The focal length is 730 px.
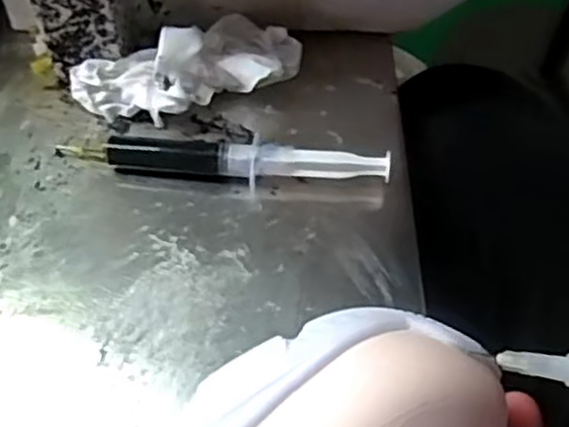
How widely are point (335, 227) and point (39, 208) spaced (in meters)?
0.149

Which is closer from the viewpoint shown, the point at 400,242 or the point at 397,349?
the point at 397,349

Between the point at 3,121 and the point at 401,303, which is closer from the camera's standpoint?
the point at 401,303

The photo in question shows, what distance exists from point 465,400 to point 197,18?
314 mm

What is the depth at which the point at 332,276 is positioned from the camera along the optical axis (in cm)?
35.7

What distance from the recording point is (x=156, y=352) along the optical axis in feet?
1.092

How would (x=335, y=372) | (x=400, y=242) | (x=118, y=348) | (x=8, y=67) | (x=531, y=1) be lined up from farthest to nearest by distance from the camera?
(x=531, y=1), (x=8, y=67), (x=400, y=242), (x=118, y=348), (x=335, y=372)

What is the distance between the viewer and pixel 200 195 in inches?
14.96

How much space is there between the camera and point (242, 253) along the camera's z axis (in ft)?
1.186

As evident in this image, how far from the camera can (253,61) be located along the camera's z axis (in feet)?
1.292

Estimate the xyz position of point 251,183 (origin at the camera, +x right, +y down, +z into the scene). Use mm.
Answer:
(-17, -15, 379)

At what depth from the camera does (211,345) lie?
334 millimetres

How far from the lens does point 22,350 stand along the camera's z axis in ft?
1.110

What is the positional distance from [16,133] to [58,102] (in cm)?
2.8

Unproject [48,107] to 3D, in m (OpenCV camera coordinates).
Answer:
(-0.130, -0.058, 0.407)

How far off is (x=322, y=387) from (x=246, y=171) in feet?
0.710

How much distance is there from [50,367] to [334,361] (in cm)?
20.0

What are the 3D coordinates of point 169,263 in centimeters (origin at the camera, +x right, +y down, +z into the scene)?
(-5.6, 2.4, 35.8)

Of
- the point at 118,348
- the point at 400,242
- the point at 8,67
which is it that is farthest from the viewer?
the point at 8,67

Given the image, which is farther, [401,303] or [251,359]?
[401,303]

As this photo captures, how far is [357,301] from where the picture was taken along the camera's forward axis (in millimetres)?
351

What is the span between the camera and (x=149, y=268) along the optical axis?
35.7 centimetres
